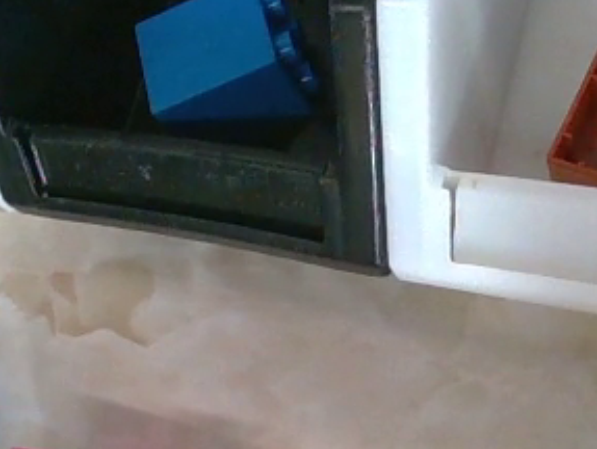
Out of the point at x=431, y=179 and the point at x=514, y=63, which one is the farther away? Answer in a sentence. My answer is the point at x=514, y=63.
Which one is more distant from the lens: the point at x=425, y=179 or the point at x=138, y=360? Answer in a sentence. The more distant is the point at x=138, y=360.
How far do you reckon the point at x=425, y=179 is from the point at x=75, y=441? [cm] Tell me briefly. Approximately 13.8 centimetres.
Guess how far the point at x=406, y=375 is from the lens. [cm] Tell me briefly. Depth: 21.3 centimetres.
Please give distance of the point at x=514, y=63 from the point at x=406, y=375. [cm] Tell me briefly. Around 9.1 centimetres, point to point.
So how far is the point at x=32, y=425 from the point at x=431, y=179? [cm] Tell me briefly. About 15.2 centimetres apart.
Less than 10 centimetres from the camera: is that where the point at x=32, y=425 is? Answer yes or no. No.
